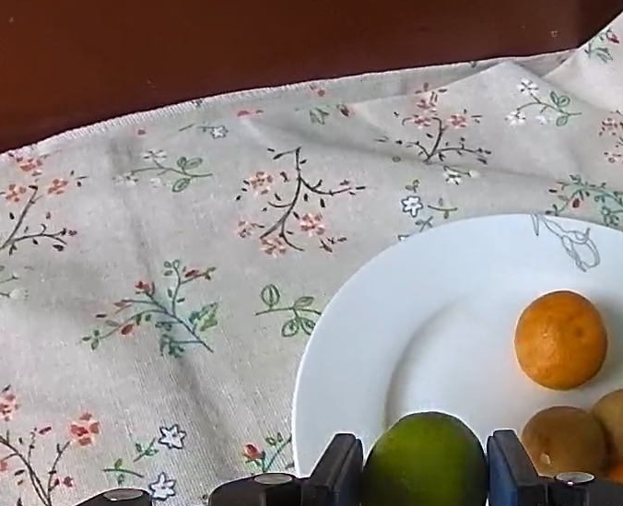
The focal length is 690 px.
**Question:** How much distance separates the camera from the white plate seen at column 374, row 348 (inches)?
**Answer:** 9.3

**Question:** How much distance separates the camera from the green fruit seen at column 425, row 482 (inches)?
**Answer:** 5.2

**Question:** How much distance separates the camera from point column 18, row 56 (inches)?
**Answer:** 11.1

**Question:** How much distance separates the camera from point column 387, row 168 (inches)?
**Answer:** 11.9

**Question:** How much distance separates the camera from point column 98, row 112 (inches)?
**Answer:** 12.6

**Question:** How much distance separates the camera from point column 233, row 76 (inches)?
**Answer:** 13.1

